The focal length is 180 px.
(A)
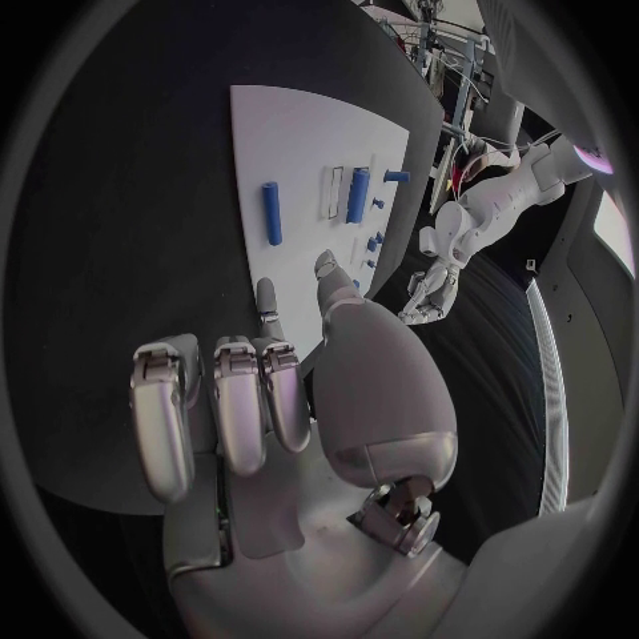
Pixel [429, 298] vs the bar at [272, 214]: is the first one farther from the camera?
Yes
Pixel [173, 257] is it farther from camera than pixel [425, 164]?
No
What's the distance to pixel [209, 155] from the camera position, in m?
0.096 m
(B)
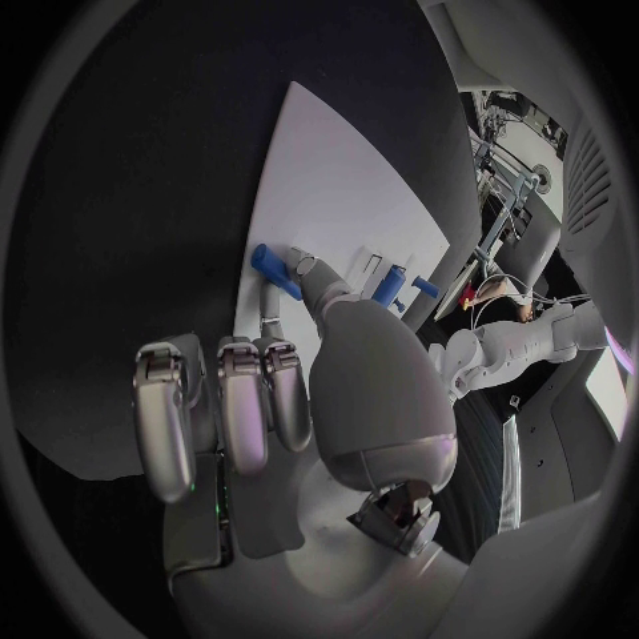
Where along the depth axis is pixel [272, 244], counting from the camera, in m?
0.114 m
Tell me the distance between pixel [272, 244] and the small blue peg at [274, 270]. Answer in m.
0.015 m
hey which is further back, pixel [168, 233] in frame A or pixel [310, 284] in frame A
Pixel [310, 284] in frame A
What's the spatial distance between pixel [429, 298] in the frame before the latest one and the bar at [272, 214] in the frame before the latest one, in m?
0.414 m
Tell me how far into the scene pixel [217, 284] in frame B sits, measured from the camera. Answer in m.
0.111 m
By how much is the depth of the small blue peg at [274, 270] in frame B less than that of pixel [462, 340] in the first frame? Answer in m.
0.871 m
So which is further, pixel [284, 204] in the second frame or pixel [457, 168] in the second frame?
Pixel [457, 168] in the second frame
